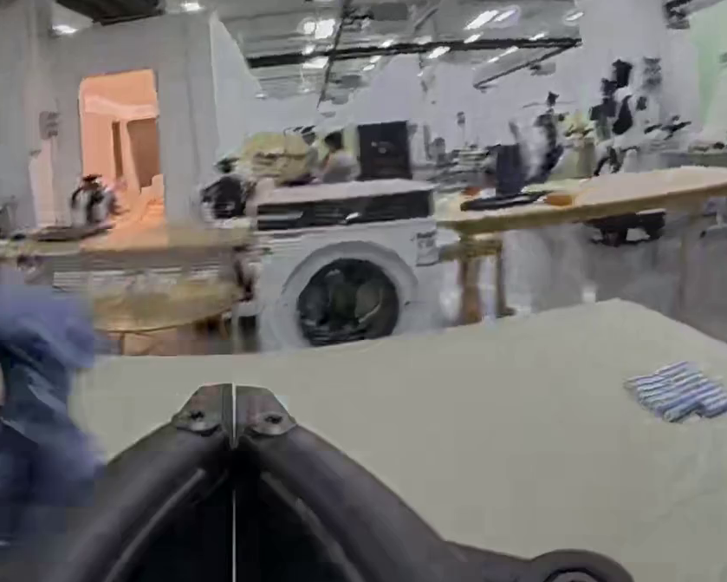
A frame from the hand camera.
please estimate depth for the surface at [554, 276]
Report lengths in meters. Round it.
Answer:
3.7 metres
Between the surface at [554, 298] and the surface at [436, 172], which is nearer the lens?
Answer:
the surface at [554, 298]
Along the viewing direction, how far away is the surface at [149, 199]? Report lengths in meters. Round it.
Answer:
6.3 metres
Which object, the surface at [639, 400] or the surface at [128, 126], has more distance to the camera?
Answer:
the surface at [128, 126]
